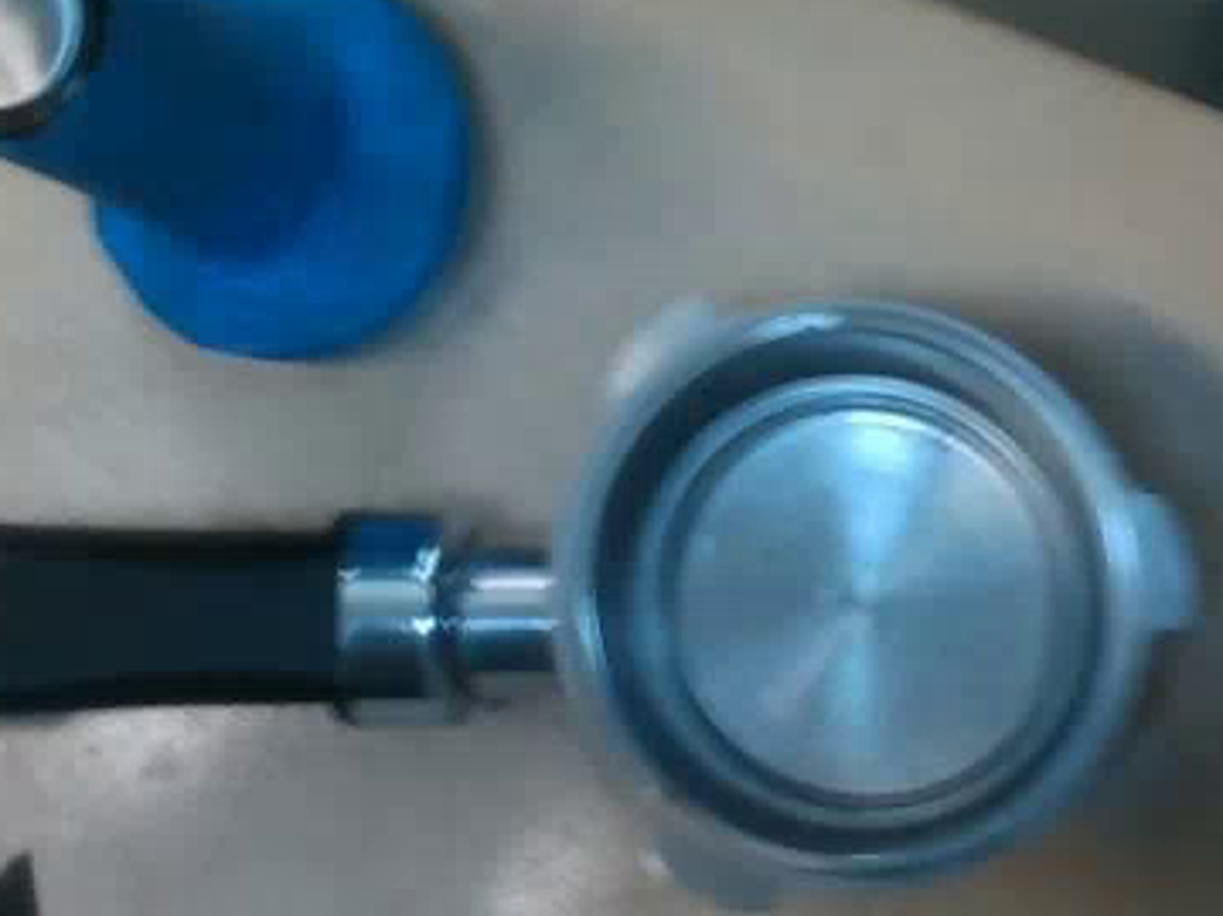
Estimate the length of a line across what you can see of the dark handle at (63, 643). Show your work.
Real span ≈ 2.1 cm
Opposite edges: (63, 529), (63, 709)
Span in pixels = 709 − 529 = 180 px
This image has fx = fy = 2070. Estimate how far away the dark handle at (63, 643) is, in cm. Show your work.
Depth = focal length × real span / span in pixels = 2070 × 2.1 / 180 = 24.1 cm
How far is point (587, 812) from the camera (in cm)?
25.1
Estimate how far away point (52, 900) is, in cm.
26.7
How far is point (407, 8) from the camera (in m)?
0.259
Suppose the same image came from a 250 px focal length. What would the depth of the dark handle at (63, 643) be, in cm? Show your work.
Depth = focal length × real span / span in pixels = 250 × 2.1 / 180 = 2.9 cm
